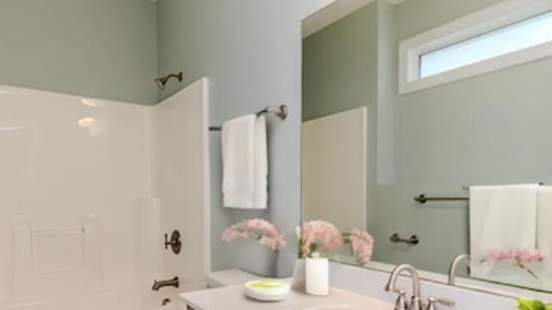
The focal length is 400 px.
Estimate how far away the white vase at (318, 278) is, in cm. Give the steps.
Edges: (316, 257), (316, 296)
Actual size ≈ 15.0 cm
Apparent size = 296 - 257 = 39 px
Distance = focal length × actual size / apparent size = 400 × 15.0 / 39 = 153.8 cm
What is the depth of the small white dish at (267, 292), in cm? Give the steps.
Edges: (244, 289), (291, 289)
Actual size ≈ 17.2 cm
Apparent size = 291 - 244 = 47 px
Distance = focal length × actual size / apparent size = 400 × 17.2 / 47 = 146.4 cm
